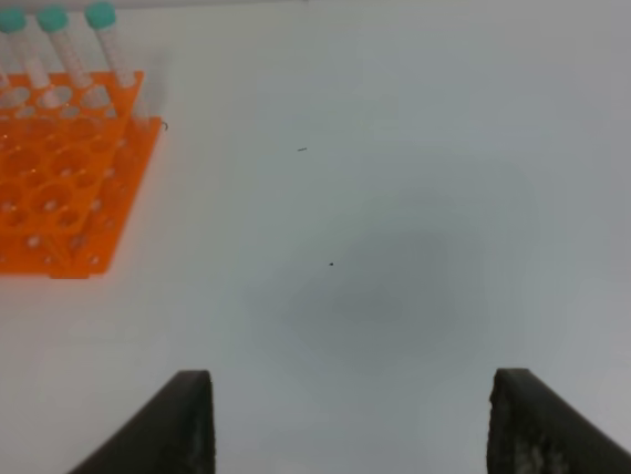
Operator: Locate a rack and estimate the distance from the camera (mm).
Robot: (41, 198), 464 millimeters
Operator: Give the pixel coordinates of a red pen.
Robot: The camera can't see the red pen from here.
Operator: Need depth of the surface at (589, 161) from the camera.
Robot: 513 millimeters or so.
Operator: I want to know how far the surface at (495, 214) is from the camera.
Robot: 487 millimeters, roughly.
